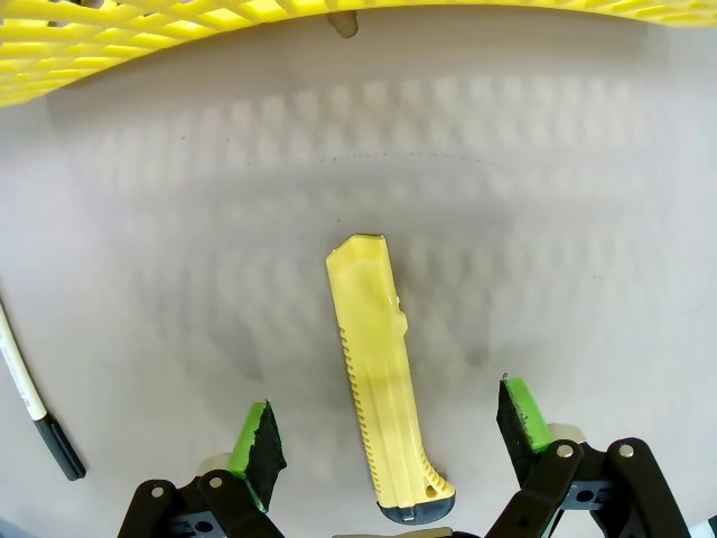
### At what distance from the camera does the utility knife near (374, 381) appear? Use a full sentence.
The distance from the camera to the utility knife near (374, 381) is 0.156 meters.

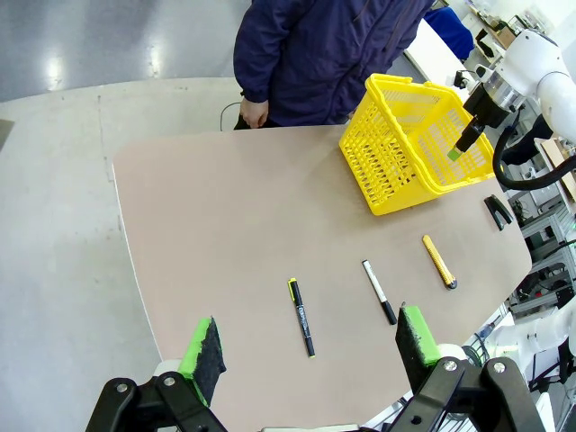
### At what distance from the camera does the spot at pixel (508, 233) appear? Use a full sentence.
The distance from the camera to the spot at pixel (508, 233) is 0.949 meters.

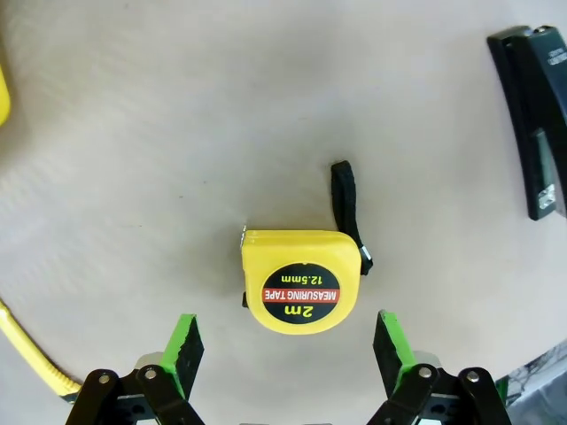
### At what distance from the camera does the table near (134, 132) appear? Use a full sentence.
The distance from the camera to the table near (134, 132) is 0.151 meters.

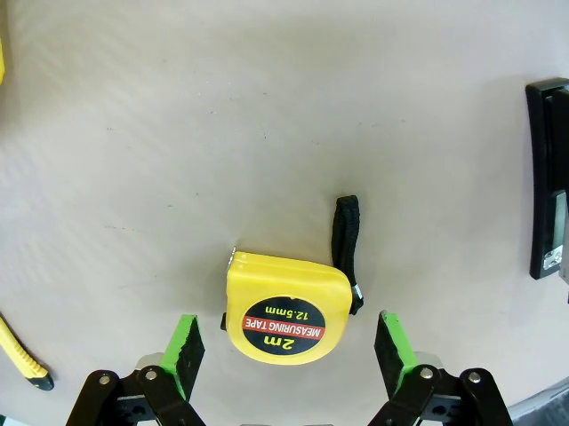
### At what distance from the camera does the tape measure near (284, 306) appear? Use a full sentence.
The distance from the camera to the tape measure near (284, 306) is 0.132 meters.

